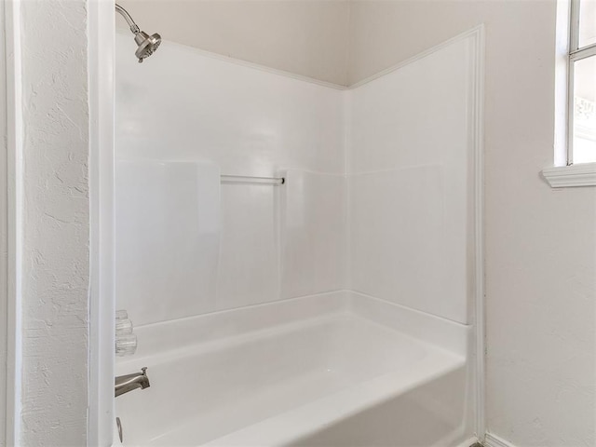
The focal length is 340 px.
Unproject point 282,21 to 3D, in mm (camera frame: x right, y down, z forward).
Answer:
(-83, -1094, 1820)

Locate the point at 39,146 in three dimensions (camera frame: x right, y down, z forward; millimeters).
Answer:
(-303, -90, 394)

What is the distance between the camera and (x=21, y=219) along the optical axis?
0.38 m

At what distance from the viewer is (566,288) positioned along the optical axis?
1.12 m

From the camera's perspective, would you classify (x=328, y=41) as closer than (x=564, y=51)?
No

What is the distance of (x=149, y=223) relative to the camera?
1422mm

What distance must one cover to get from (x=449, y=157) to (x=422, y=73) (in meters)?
0.43

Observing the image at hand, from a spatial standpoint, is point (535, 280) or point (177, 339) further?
point (177, 339)

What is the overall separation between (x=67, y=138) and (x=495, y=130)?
4.63 ft

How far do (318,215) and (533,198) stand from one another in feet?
3.23

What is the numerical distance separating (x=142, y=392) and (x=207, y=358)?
0.28m

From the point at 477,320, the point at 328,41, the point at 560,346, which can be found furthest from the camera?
the point at 328,41

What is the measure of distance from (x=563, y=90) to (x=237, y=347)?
1.64 meters

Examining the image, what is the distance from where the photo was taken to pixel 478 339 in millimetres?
1366

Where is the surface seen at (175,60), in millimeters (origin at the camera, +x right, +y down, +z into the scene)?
(-538, -718, 1474)

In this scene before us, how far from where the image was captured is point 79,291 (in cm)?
42

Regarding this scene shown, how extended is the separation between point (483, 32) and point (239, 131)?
43.6 inches

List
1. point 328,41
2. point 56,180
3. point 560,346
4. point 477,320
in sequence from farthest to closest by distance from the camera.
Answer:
point 328,41 > point 477,320 > point 560,346 > point 56,180

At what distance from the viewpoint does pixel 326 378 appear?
1.73m

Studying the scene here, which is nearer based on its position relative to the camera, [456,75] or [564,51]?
[564,51]

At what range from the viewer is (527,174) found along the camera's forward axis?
1.22 metres

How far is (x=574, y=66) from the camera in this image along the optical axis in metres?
1.17

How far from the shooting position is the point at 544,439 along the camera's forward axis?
1189mm
